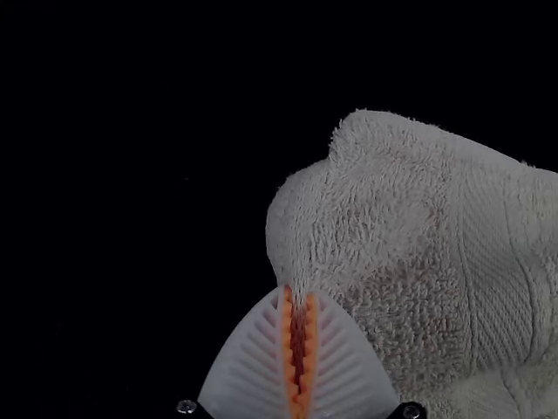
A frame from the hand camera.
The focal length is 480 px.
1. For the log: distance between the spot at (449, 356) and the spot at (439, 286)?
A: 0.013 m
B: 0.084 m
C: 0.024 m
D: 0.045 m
C
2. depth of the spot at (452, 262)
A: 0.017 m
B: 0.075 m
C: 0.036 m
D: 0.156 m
D
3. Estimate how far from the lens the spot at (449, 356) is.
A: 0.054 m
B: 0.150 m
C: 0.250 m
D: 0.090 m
B
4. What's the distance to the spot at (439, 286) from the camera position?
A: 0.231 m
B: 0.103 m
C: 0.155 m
C
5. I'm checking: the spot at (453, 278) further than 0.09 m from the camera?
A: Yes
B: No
A
